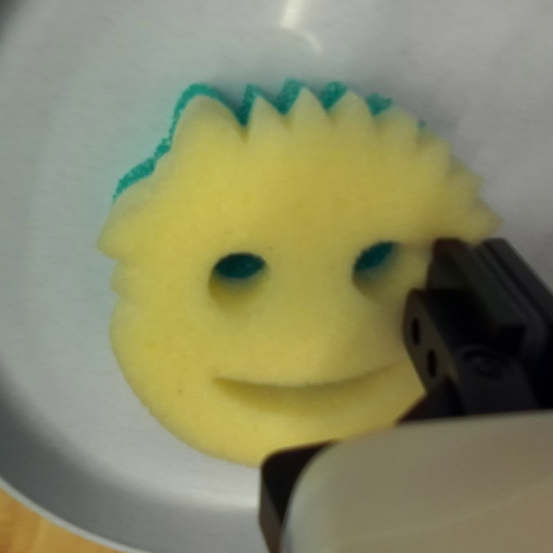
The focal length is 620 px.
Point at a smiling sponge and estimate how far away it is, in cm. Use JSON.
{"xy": [286, 208], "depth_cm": 14.3}
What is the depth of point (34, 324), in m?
0.192
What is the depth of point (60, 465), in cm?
21.4
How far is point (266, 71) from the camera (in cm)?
16.5
